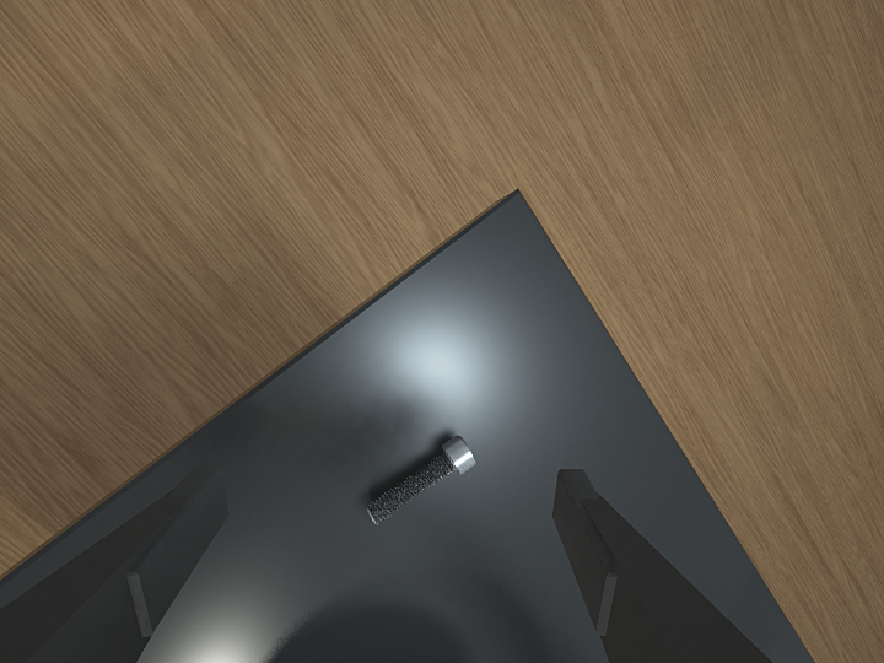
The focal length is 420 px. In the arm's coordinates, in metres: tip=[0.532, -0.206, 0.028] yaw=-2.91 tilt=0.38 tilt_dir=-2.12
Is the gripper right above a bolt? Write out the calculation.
Bolt: pixel (445, 463)
Where the gripper would land: (366, 434)
Offset right in the picture ≈ 0.034 m
Offset up in the picture ≈ -0.012 m
Picture right, in the arm's axes = (cos(yaw), sin(yaw)) = (cos(-2.91), sin(-2.91)) = (-0.973, -0.230)
Picture up, in the arm's axes = (-sin(yaw), cos(yaw)) = (0.230, -0.973)
Move = offset right × picture right + offset up × picture up = 0.034 × (-0.973, -0.230) + (-0.012) × (0.230, -0.973) = (-0.036, 0.004) m
Goal = tip + move = (0.532, -0.206) + (-0.036, 0.004) = (0.496, -0.202) m
Distance to move = √((-0.036)² + 0.004²) = 0.036 m
Lined up (within 0.02 m)? 0.036 ≥ 0.02, so no
